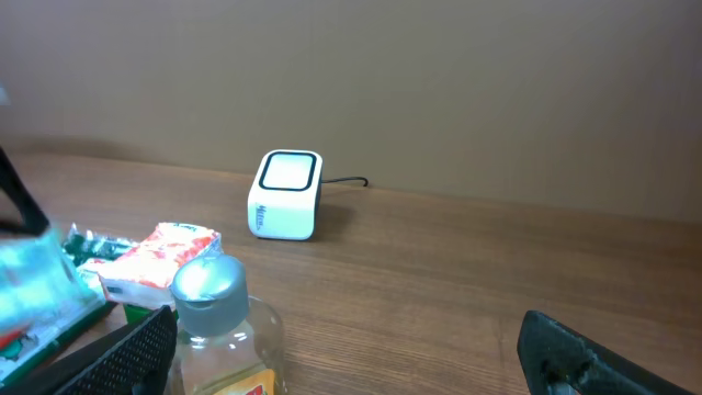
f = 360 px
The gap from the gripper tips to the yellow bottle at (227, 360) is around 3.8 in.
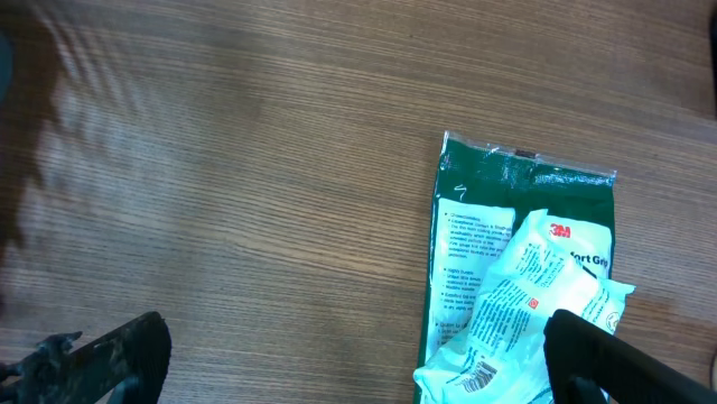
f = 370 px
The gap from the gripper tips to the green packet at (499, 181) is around 7.4 in.
